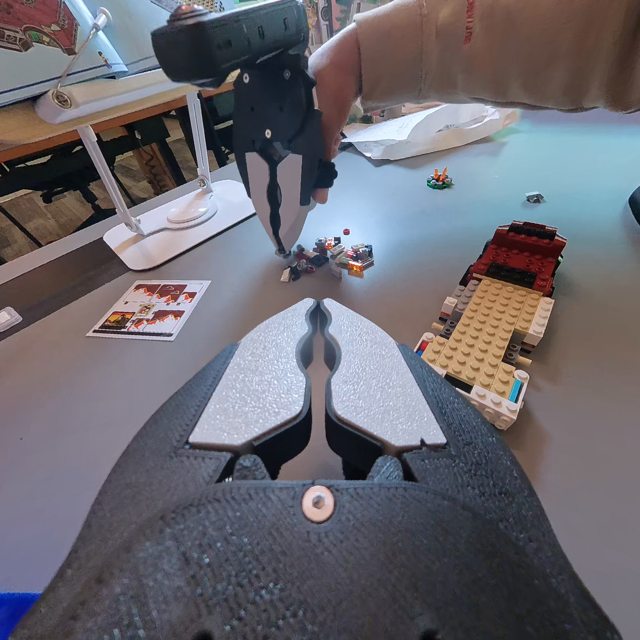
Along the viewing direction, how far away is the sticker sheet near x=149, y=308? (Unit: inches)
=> About 11.0 inches
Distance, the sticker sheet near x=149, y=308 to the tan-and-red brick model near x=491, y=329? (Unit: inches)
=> About 12.3 inches
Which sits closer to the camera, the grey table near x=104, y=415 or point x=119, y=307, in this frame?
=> The grey table near x=104, y=415
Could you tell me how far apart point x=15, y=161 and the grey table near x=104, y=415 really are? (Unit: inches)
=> About 76.0 inches
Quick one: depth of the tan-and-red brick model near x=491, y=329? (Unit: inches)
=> About 7.2 inches
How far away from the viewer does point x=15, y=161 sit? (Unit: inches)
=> About 51.8 inches
